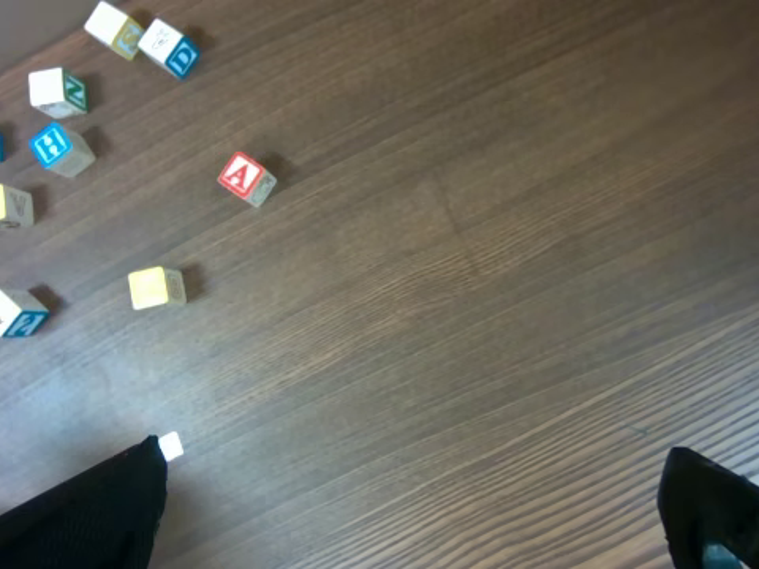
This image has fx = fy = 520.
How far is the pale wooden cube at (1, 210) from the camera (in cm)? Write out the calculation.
Actual span ≈ 3.5 cm
Edges: (1, 185), (1, 226)
Span in the image = 226 - 185 = 41 px
Distance = focal length * actual span / span in the image = 520 * 3.5 / 41 = 44.4 cm
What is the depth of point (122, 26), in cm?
44.0
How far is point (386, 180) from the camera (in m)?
0.436
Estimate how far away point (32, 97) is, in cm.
44.0
